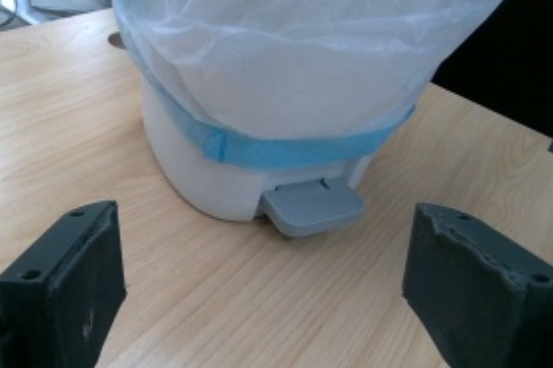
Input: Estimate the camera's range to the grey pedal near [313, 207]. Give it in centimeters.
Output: About 29.0 centimeters from the camera.
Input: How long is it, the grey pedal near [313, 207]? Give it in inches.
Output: 2.8 inches or so.
